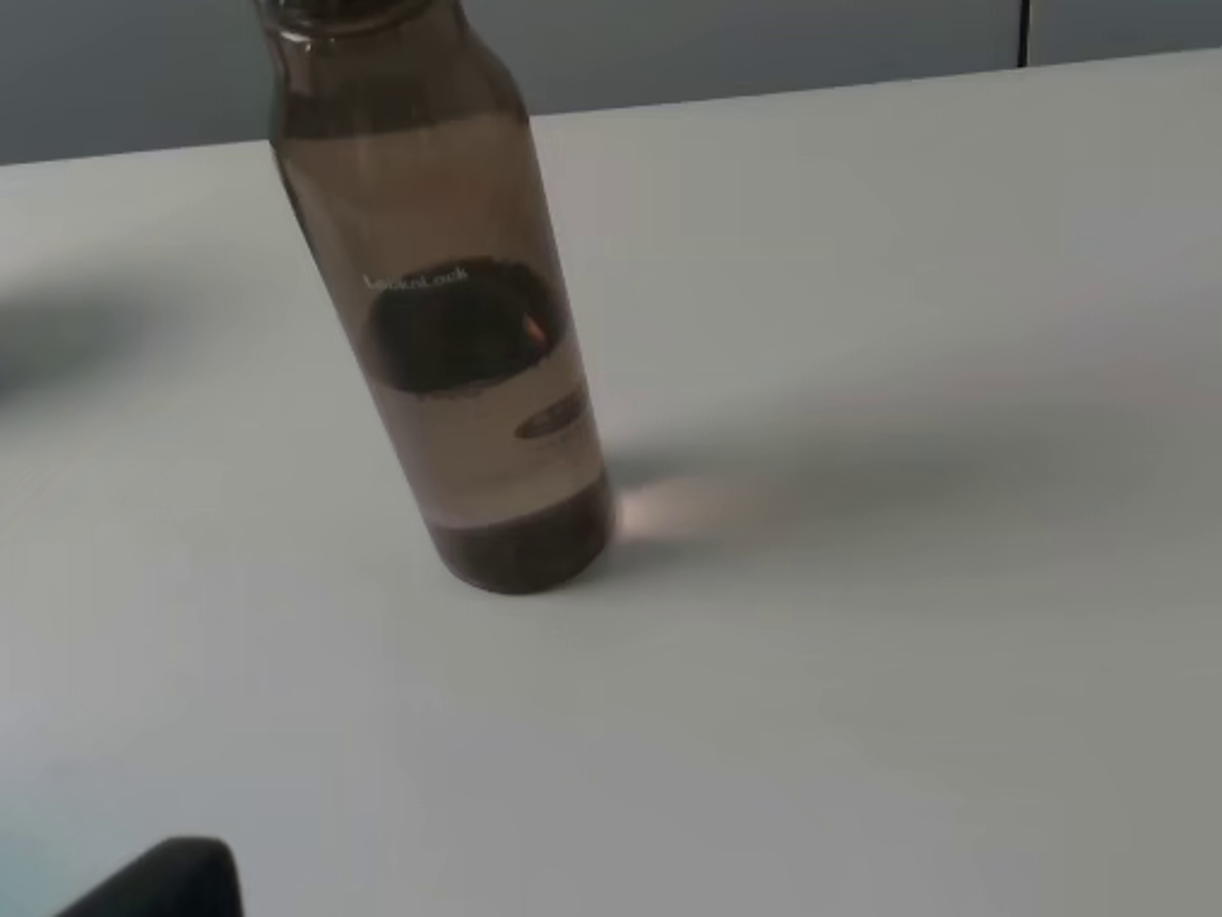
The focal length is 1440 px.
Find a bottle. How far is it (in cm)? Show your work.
Position in the image: (402, 138)
Endpoints: (323, 275), (549, 226)
Size in pixels = √((549 − 323)² + (275 − 226)²) = 231 px
Physical size ≈ 6.2 cm
Depth = focal length × physical size ÷ size in pixels = 1440 × 6.2 ÷ 231 = 38.6 cm
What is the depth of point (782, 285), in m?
0.570
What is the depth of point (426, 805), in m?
0.428
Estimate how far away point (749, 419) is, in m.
0.523
